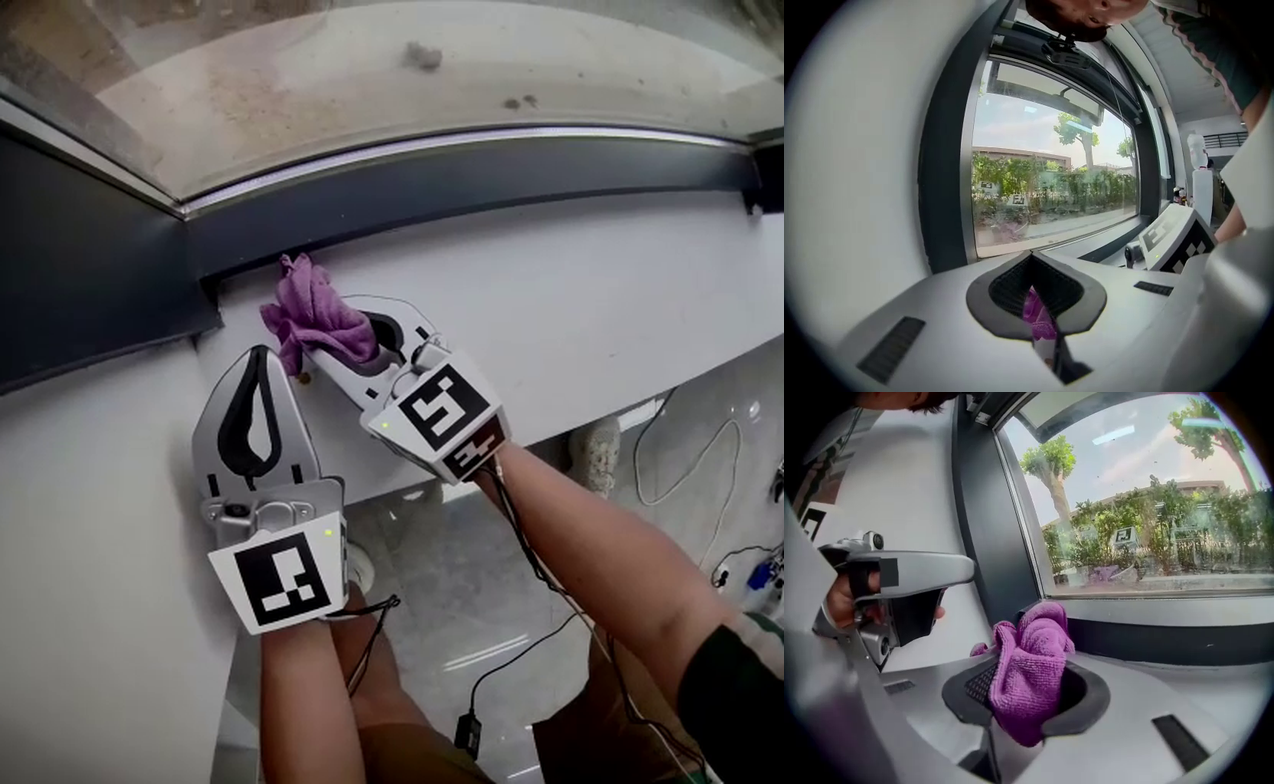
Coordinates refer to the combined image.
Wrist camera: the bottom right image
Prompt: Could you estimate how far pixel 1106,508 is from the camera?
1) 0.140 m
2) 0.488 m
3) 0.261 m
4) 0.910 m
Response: 1

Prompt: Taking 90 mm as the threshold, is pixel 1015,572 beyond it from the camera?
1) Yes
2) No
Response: 1

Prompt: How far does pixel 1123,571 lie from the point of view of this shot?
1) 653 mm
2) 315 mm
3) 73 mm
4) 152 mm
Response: 4

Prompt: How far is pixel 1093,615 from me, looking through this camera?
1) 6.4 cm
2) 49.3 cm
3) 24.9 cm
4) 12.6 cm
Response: 4

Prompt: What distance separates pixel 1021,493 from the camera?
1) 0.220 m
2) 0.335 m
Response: 1

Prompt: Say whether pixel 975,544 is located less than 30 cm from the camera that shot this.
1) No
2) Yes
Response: 2

